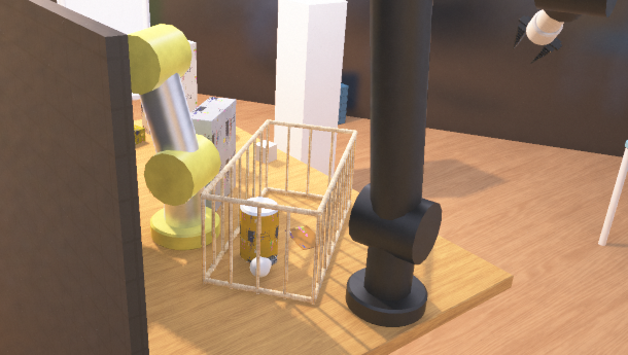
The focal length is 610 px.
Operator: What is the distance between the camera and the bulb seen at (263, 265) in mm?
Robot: ~1091 mm
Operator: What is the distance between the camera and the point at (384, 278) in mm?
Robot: ~997 mm
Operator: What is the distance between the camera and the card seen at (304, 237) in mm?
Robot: ~1252 mm
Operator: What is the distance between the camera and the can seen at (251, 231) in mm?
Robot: ~1117 mm
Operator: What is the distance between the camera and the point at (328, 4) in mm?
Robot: ~2517 mm
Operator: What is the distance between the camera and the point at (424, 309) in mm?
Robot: ~1031 mm
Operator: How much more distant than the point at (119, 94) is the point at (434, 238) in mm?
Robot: ~485 mm
